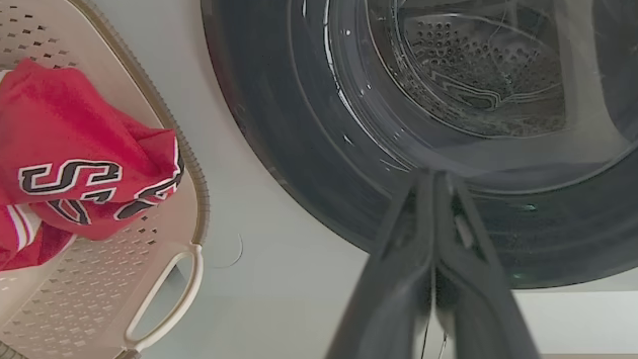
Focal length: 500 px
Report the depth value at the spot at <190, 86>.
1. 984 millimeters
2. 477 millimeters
2. 477 millimeters

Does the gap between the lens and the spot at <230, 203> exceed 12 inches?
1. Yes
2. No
1. Yes

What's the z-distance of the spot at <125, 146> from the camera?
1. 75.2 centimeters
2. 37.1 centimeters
2. 37.1 centimeters

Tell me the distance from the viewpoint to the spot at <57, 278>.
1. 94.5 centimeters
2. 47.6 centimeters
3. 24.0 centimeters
2. 47.6 centimeters

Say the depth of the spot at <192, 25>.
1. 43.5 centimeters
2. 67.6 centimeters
1. 43.5 centimeters

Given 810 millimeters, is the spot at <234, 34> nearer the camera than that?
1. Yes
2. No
1. Yes

